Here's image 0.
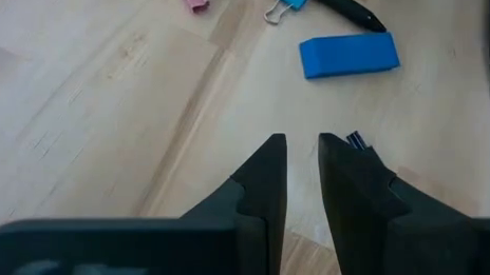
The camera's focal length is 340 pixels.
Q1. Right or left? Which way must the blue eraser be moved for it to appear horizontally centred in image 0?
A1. left

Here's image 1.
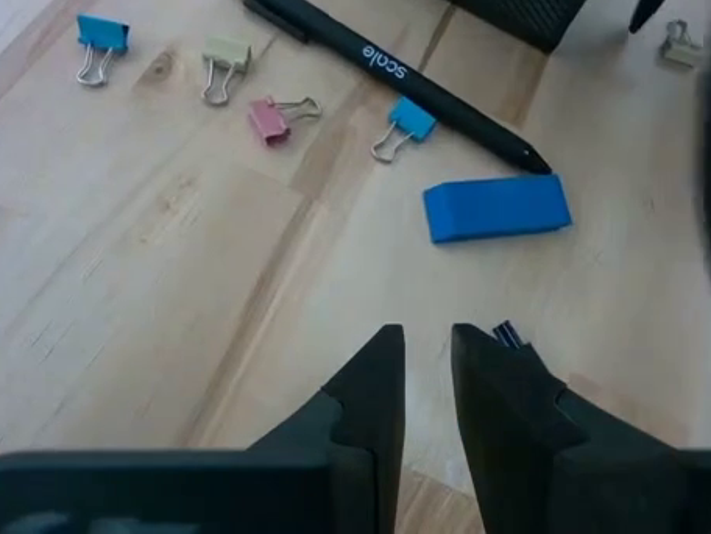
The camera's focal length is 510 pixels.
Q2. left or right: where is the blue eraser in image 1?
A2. right

